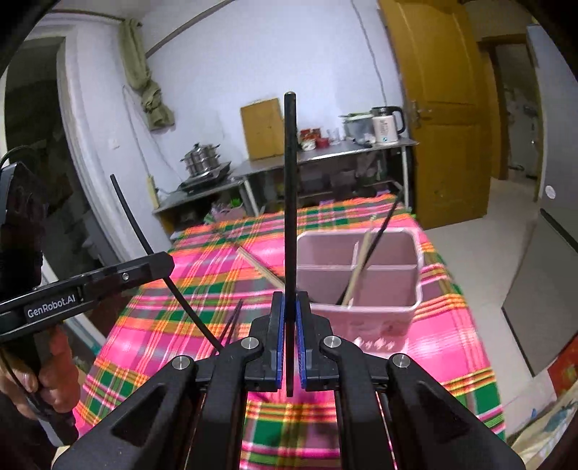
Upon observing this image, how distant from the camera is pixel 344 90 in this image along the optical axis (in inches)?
52.44

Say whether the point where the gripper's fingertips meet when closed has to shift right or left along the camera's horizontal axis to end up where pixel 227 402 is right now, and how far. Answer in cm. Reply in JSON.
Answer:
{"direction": "left", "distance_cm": 1.8}

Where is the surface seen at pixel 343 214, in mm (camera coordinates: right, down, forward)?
(155, -78, 600)

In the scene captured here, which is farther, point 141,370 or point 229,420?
point 141,370

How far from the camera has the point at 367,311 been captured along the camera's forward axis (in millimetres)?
201

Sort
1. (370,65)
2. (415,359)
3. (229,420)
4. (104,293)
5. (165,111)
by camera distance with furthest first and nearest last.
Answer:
1. (165,111)
2. (370,65)
3. (415,359)
4. (104,293)
5. (229,420)

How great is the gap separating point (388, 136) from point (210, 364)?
137.5cm

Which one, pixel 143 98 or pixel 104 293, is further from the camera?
pixel 143 98

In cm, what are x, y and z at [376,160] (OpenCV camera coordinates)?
(66.2, -60.8, 147.2)

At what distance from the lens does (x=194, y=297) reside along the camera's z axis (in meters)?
0.452

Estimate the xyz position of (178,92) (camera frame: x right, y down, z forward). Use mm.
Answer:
(-889, -1227, 1355)

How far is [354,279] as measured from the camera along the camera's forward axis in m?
0.216

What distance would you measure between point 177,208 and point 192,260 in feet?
3.901

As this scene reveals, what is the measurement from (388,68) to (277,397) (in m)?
1.969

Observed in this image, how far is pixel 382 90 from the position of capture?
1293 millimetres

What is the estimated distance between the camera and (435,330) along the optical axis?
241mm

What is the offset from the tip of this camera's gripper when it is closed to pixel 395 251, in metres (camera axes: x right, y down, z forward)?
(0.132, -0.026, 0.123)

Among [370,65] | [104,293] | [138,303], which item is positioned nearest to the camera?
[104,293]

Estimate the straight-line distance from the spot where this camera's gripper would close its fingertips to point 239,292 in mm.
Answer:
325

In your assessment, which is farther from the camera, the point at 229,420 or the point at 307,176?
the point at 307,176

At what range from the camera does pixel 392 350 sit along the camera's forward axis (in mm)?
237

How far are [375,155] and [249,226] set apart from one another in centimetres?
123.9

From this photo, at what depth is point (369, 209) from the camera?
1.917 feet

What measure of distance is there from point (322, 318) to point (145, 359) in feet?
1.362

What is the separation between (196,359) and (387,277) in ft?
1.048

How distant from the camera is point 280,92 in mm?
1382

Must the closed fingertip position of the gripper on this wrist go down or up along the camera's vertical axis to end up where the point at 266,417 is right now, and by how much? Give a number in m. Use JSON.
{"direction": "down", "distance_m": 0.183}
